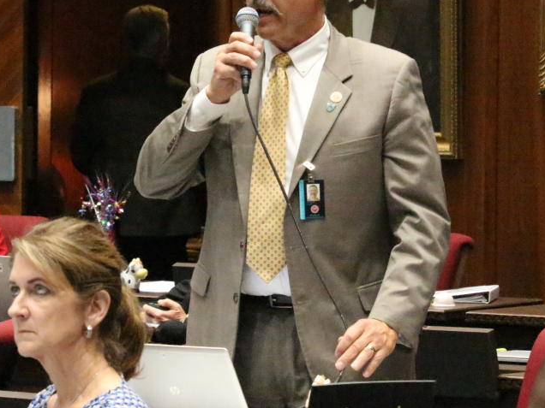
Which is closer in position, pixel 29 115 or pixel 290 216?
pixel 290 216

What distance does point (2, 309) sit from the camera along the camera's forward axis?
12271mm

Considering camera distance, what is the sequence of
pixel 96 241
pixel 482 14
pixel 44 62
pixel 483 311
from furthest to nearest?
pixel 44 62 → pixel 482 14 → pixel 483 311 → pixel 96 241

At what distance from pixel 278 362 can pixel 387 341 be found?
51 centimetres

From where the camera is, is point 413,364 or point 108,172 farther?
point 108,172

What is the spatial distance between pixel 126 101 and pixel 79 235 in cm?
1083

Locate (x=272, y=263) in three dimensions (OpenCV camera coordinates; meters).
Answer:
(0.00, 0.13, 7.48)

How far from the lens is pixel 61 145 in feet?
67.8

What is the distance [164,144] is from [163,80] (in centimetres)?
1020

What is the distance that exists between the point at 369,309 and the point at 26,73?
10164 millimetres

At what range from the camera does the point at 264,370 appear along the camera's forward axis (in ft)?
24.8

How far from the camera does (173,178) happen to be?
7505 mm

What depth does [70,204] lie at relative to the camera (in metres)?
20.6

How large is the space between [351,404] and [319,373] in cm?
73

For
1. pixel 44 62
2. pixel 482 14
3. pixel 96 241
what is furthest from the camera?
pixel 44 62

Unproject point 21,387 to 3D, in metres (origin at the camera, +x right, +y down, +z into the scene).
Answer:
(-0.90, 0.66, 12.15)

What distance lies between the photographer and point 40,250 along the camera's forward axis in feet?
21.9

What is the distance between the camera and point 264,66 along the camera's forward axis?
7.68m

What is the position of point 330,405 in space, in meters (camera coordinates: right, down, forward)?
(0.11, 0.40, 6.66)

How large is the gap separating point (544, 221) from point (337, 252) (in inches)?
332

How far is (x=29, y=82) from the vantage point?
58.3 ft

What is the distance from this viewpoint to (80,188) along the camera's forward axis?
20.7 metres

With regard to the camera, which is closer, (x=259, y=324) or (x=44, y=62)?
(x=259, y=324)
